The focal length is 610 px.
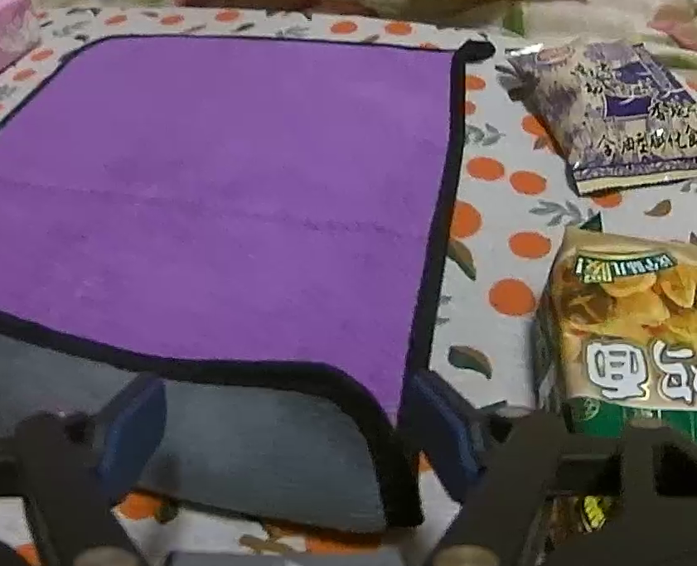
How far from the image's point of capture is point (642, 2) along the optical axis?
1.740 ft

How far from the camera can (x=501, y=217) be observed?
0.962 feet

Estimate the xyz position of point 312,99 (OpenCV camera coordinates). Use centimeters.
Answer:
(-2.1, -11.2, 36.2)

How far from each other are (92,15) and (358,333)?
1.423 ft

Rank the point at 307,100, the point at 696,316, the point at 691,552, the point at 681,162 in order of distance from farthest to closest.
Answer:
the point at 307,100, the point at 681,162, the point at 696,316, the point at 691,552

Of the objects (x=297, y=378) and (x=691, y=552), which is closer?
(x=691, y=552)

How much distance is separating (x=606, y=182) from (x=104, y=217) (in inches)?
10.24

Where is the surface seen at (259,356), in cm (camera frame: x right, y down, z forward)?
(-3.4, 2.9, 23.6)

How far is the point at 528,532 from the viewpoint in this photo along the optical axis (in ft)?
0.215

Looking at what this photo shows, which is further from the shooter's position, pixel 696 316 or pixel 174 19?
pixel 174 19

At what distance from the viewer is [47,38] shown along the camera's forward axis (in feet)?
1.512

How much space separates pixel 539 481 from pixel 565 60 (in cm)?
32.4

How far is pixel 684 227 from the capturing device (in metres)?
0.291

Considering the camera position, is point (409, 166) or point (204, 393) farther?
point (409, 166)

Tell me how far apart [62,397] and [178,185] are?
13.8 centimetres

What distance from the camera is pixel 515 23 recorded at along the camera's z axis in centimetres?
50.0

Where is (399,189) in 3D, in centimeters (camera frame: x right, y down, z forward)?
(2.5, -4.6, 30.2)

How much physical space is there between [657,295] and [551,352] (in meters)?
0.045

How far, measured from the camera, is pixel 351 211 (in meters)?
0.291

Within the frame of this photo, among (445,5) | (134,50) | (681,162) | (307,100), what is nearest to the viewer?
(681,162)

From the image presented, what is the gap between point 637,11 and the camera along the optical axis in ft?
1.694

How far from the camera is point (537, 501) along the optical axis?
7.1 centimetres

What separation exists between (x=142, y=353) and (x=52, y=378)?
0.128ft
